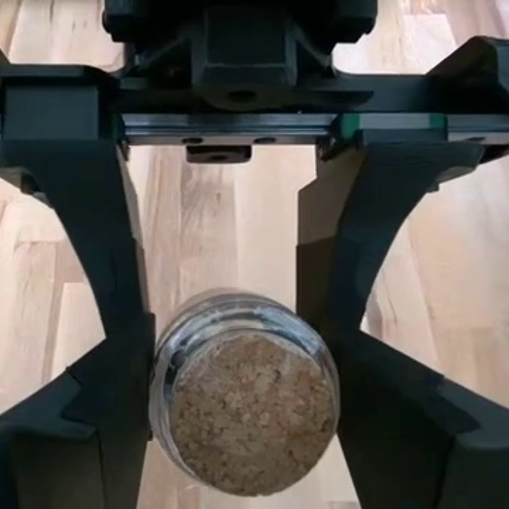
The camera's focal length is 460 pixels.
Is the cork's width under 2 centimeters? Return a boolean.
False
